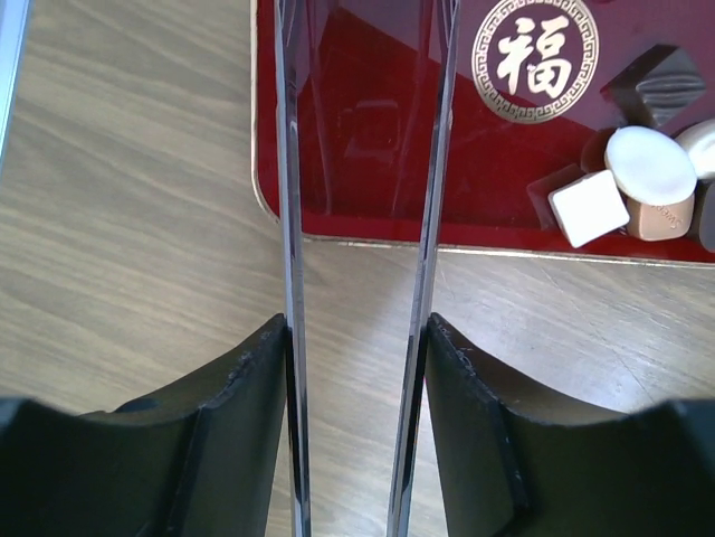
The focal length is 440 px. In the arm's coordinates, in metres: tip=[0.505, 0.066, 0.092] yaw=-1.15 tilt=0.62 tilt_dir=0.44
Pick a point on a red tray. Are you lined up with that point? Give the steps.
Red tray: pixel (369, 64)
Spot straight below the gripper: (359, 267)
Error right in the picture ≈ 0.005 m
Error up in the picture ≈ 0.095 m
Picture right, in the arm's axes = (cos(yaw), sin(yaw)) = (cos(-1.15), sin(-1.15)) = (0.408, -0.913)
Picture up, in the arm's axes = (-sin(yaw), cos(yaw)) = (0.913, 0.408)
Move = error right × picture right + error up × picture up = 0.005 × (0.408, -0.913) + 0.095 × (0.913, 0.408) = (0.089, 0.034) m
New position = tip + move = (0.505, 0.066) + (0.089, 0.034) = (0.594, 0.100) m
Length of the move = √(0.089² + 0.034²) = 0.095 m
Lined up (within 0.02 m)? 0.095 ≥ 0.02, so no
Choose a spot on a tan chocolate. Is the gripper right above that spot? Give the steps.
Tan chocolate: pixel (664, 223)
Spot straight below the gripper: (359, 267)
Error right in the picture ≈ 0.143 m
Error up in the picture ≈ 0.025 m
Picture right, in the arm's axes = (cos(yaw), sin(yaw)) = (cos(-1.15), sin(-1.15)) = (0.408, -0.913)
Picture up, in the arm's axes = (-sin(yaw), cos(yaw)) = (0.913, 0.408)
Move = error right × picture right + error up × picture up = 0.143 × (0.408, -0.913) + 0.025 × (0.913, 0.408) = (0.081, -0.120) m
New position = tip + move = (0.505, 0.066) + (0.081, -0.120) = (0.586, -0.054) m
Length of the move = √(0.081² + (-0.120)²) = 0.145 m
Lined up (within 0.02 m)? 0.145 ≥ 0.02, so no
